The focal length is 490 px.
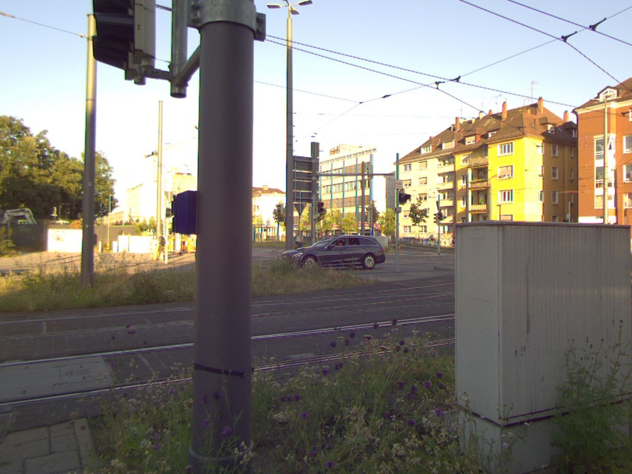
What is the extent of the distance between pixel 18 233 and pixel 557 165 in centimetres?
6672

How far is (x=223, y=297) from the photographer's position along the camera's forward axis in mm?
10601

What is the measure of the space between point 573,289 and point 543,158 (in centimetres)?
7298

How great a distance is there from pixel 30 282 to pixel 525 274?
36.9 ft

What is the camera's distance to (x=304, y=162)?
30.3 meters

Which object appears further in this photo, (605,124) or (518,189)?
(518,189)

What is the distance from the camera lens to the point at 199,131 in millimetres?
2176

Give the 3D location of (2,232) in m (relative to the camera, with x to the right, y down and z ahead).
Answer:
(-21.74, -0.33, 34.31)

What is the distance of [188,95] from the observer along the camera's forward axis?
2.22 meters

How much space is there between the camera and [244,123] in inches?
91.6

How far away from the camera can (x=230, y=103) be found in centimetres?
222

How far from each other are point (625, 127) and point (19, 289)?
63.3m

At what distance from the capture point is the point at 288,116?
90.9 ft

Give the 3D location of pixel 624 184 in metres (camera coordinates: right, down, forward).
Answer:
(35.49, -5.86, 55.97)

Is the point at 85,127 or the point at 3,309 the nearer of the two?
the point at 3,309

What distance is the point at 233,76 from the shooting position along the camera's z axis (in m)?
2.23

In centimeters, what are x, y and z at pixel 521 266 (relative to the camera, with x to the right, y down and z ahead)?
(116, 16, 277)

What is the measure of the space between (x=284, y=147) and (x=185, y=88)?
25.7 metres

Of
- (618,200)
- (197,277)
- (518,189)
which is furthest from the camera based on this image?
(518,189)

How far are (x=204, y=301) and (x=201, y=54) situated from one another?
27.6 ft

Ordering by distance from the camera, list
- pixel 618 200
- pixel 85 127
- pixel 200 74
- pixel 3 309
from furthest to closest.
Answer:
pixel 618 200, pixel 85 127, pixel 3 309, pixel 200 74

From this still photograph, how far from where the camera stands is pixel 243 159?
236cm

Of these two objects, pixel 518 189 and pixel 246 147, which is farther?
pixel 518 189
